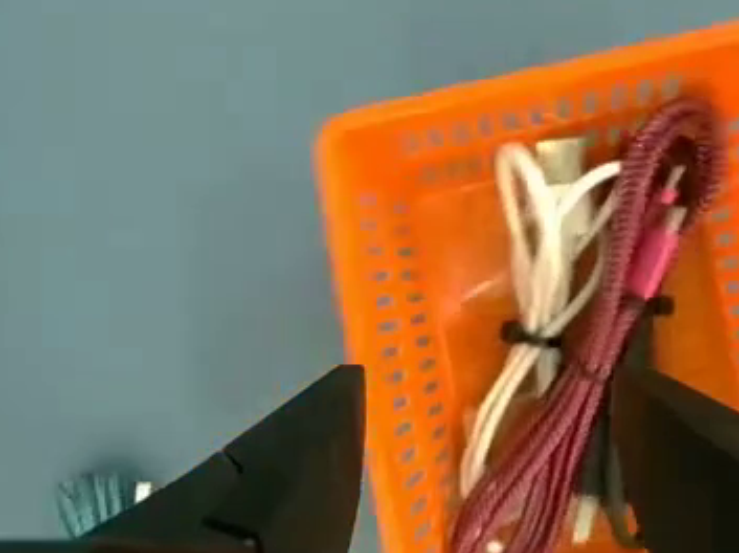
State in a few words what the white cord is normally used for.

Charging or connecting devices

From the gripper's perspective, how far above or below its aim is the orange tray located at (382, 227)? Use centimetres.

0.2cm up

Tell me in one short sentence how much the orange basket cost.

I can't tell the basket's price from this photo.

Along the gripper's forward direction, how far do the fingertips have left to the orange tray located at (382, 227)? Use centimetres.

approx. 9.3cm

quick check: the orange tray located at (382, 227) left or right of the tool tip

left

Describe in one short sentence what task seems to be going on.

The gripper seems to be picking up cables from a basket or placing them in it.

